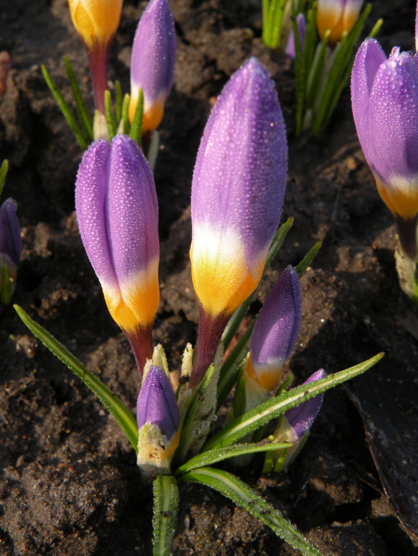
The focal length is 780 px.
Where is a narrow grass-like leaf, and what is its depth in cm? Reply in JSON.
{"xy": [282, 405], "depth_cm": 12.8}
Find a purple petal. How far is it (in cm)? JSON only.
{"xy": [363, 92], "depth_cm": 13.8}
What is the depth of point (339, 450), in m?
0.160
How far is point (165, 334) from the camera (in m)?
0.178
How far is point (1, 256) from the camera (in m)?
0.171
